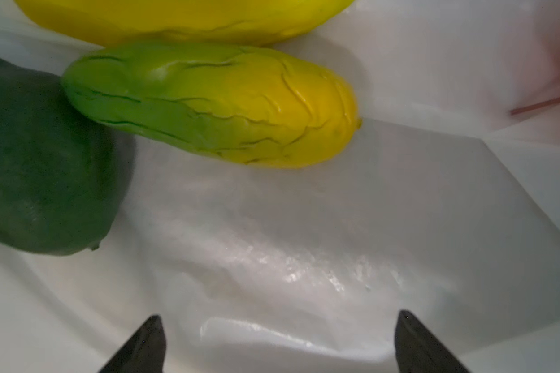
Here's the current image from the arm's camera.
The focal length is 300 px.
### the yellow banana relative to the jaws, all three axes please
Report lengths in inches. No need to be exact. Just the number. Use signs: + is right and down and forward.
(-1, -3, +3)

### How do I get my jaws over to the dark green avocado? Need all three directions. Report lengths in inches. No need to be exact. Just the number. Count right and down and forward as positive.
(-4, -1, +2)

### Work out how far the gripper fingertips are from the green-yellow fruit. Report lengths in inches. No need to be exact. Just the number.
3

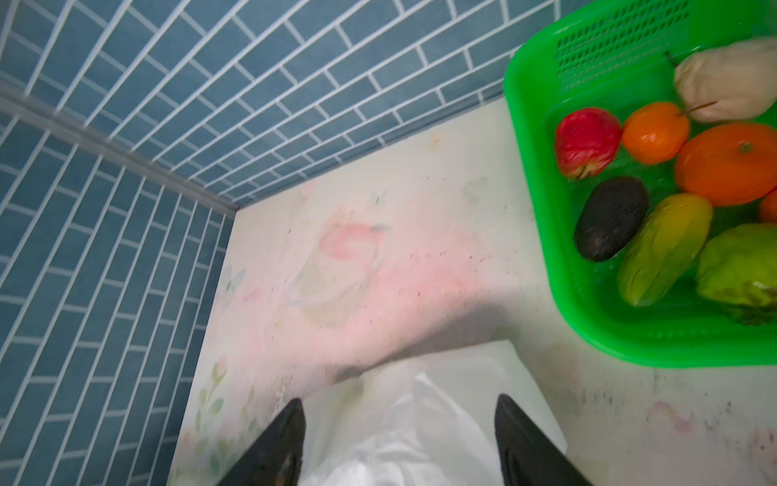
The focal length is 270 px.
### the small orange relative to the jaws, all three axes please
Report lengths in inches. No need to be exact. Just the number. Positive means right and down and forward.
(+11, -3, +10)

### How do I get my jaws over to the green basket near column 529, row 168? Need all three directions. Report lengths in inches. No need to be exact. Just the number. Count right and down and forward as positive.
(+6, -1, +10)

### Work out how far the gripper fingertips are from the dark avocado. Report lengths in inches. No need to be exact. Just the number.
12

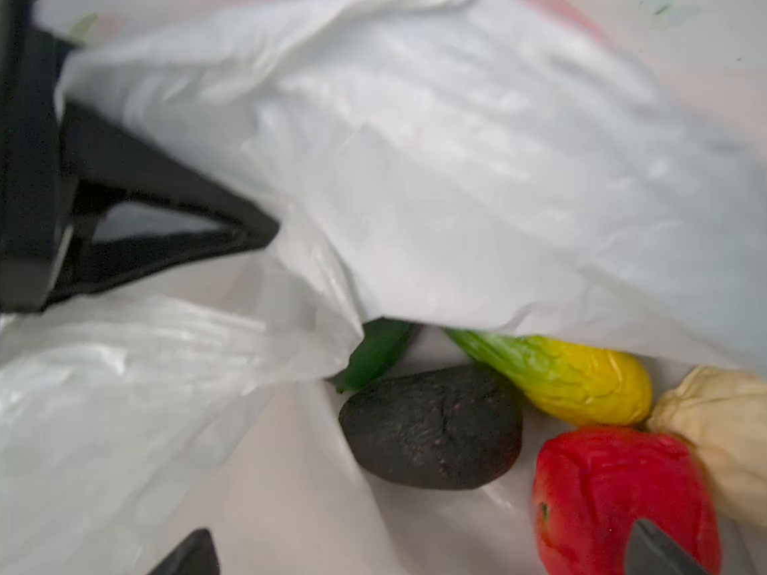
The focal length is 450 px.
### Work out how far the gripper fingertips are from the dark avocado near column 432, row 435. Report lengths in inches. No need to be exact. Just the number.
4

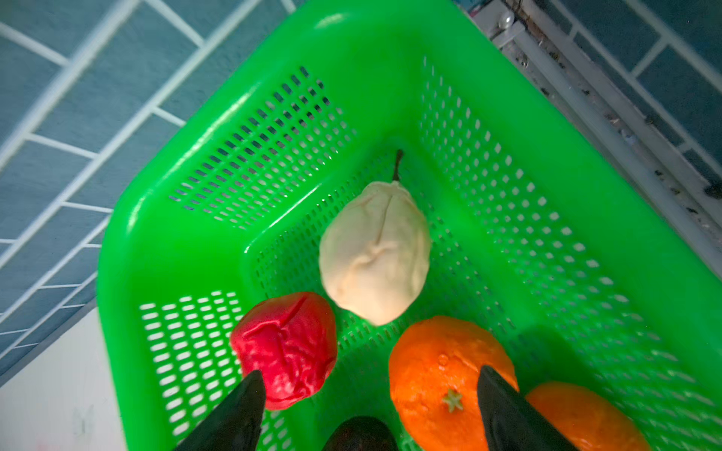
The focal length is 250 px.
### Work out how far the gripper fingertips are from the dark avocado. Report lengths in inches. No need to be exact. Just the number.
4

